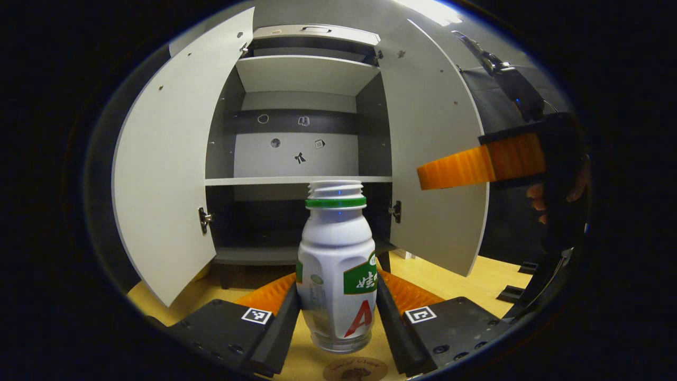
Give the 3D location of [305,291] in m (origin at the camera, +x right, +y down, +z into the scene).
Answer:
(-0.022, 0.075, 0.096)

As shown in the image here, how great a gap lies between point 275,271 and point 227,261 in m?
0.217

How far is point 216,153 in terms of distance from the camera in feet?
1.238

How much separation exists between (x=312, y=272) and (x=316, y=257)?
0.013 metres

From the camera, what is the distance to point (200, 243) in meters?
0.248

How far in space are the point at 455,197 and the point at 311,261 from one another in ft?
0.892

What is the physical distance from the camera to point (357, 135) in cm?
67.6

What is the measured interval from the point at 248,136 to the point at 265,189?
0.248 meters

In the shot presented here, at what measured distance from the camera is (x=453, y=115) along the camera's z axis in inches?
8.66

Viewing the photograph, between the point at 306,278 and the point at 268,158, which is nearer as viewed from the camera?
the point at 306,278

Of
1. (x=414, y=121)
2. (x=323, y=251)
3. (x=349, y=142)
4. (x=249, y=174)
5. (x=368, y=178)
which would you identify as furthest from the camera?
(x=349, y=142)

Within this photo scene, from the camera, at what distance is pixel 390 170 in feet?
1.517

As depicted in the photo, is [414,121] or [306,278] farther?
[414,121]

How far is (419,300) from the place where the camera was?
0.258 ft

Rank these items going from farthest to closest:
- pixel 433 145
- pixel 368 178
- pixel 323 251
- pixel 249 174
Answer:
pixel 249 174 → pixel 368 178 → pixel 433 145 → pixel 323 251

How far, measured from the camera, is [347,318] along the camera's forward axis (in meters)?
0.087

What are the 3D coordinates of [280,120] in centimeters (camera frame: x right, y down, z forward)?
(-23.0, -33.4, 58.8)

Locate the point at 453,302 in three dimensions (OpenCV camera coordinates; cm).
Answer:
(6.7, 7.2, 6.0)

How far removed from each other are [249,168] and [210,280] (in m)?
0.480

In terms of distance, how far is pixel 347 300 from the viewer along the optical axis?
0.287 feet

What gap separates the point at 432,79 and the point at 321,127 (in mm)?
484

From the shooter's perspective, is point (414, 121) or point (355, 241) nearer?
point (355, 241)

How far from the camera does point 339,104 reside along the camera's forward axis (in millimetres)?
650
